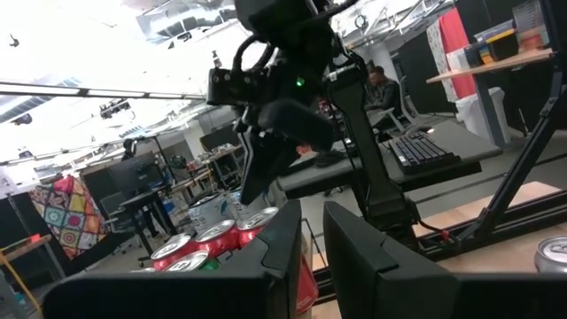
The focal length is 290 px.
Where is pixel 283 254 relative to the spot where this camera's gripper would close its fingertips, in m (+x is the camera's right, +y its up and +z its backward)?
(-0.011, -0.002, 0.045)

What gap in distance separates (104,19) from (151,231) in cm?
264.3

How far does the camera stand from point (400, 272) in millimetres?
56

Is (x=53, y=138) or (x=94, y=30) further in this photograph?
(x=53, y=138)

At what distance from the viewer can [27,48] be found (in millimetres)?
2782

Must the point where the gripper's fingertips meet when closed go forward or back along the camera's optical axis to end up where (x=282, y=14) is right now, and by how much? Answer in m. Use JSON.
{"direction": "forward", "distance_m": 0.130}

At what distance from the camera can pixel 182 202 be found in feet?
14.390

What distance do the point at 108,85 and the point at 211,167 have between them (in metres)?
2.031

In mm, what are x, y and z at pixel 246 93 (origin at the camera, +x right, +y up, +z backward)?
(-38, 67, -278)

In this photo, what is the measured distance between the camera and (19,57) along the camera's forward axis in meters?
2.777

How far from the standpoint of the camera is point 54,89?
9.370 ft

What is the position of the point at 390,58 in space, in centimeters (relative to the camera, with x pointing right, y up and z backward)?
(179.5, 179.7, -492.5)

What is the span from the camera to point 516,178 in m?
0.510

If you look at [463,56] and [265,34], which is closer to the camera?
[265,34]

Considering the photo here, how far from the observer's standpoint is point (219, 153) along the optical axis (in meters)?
5.090

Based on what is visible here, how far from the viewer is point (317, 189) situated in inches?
39.17

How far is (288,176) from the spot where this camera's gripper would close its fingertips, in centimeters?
103.7

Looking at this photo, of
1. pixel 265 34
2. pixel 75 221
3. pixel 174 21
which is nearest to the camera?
pixel 265 34

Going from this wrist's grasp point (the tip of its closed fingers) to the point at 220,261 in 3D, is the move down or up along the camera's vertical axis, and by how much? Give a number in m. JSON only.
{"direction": "down", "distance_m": 0.100}

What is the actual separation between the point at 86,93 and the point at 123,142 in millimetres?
1516

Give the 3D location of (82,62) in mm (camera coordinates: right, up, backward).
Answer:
(-2290, 1124, -3197)

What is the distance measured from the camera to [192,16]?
11.390 ft

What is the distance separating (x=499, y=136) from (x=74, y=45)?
4.629 meters

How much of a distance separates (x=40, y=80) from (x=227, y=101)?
3668 mm

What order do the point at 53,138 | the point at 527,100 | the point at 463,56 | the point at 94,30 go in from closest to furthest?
the point at 463,56
the point at 527,100
the point at 94,30
the point at 53,138

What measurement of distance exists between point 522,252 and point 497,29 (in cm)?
253.9

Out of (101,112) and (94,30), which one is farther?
(101,112)
